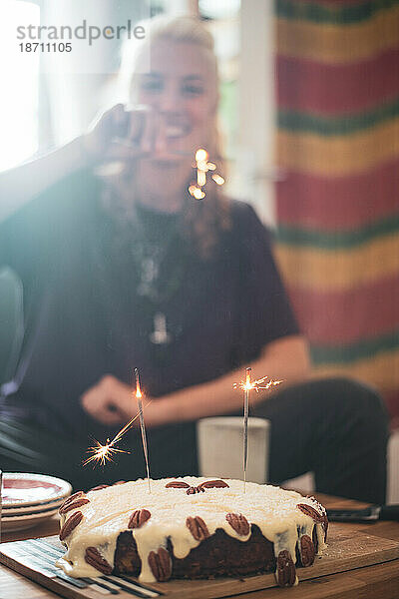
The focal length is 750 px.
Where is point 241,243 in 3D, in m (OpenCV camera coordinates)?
(0.08, -0.10, 1.36)

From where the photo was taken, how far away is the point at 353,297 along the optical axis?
6.75 feet

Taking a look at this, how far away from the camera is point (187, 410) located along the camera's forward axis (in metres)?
1.21

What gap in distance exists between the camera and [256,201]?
1.94 m

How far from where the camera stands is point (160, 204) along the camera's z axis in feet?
4.12

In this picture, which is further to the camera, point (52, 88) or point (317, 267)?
point (317, 267)

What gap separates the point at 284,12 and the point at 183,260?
0.98 metres

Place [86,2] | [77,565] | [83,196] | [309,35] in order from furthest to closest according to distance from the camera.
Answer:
[309,35] → [83,196] → [86,2] → [77,565]

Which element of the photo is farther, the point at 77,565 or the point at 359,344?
the point at 359,344

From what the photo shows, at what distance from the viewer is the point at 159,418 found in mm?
1192

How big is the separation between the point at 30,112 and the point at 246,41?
3.25 ft

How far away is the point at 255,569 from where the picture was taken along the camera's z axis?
572 mm

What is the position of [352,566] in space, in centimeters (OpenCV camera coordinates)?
(12, 22, 61)

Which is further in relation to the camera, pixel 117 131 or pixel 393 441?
pixel 393 441

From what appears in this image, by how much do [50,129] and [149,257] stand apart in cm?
30

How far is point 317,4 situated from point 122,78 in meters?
1.12

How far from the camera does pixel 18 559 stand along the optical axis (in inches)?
23.8

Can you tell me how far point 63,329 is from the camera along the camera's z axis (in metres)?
1.23

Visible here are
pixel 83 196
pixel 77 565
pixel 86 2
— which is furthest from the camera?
pixel 83 196

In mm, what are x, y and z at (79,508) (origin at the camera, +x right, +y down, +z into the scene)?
(-100, 174, 629)

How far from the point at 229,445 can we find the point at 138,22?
0.60m

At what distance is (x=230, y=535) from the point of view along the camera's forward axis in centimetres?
56

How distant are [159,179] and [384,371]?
1.09m
